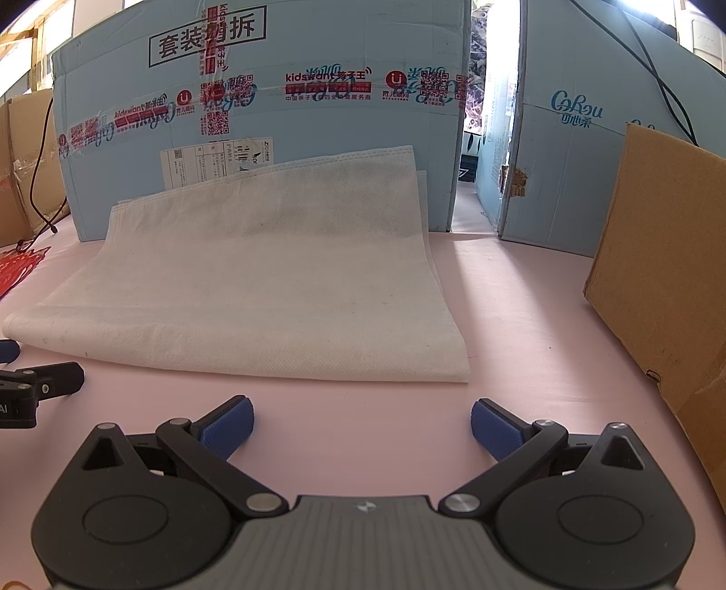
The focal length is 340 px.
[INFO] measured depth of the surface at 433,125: 251 millimetres.
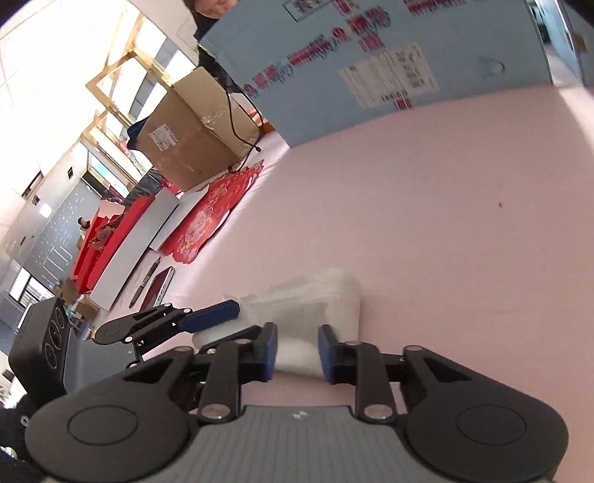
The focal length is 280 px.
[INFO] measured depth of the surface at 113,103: 2283 millimetres.
